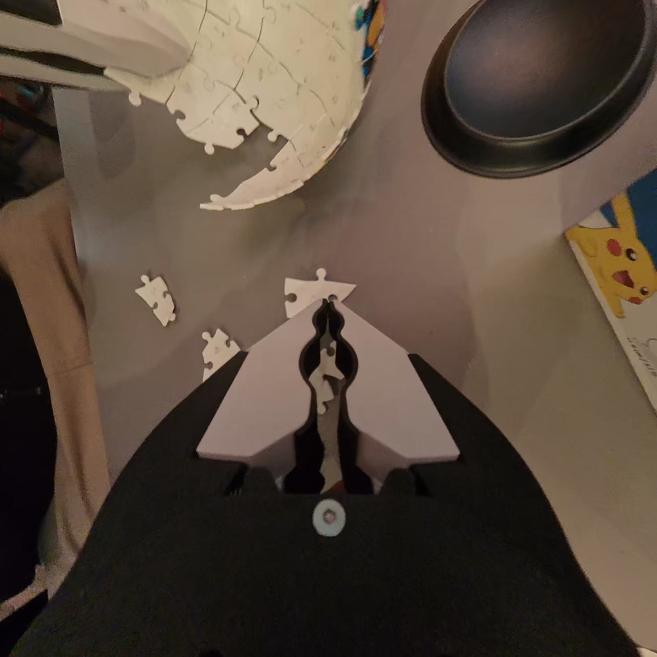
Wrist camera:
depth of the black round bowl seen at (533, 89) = 0.118 m.
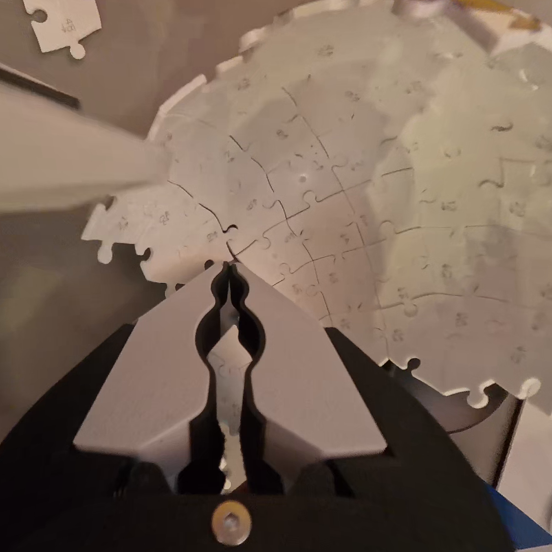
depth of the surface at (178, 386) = 0.072 m.
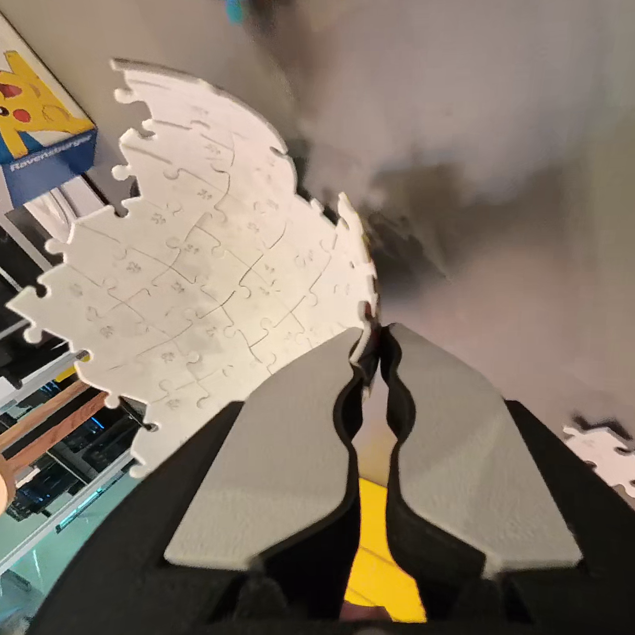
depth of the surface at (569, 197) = 0.106 m.
